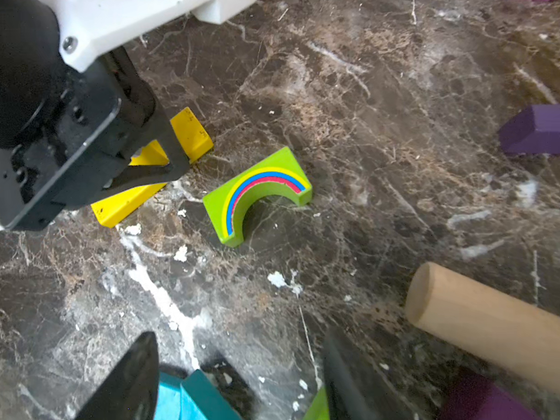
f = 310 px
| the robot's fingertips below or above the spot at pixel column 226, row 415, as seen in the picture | Above |
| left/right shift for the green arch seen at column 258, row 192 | Right: 1.0 cm |
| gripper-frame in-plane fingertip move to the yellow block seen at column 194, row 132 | Left: 3.2 cm, up: 1.5 cm |
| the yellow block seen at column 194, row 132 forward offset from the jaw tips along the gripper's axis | 13.5 cm |
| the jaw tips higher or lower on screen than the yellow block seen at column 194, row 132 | Lower |
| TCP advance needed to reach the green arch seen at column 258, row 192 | 9.7 cm |
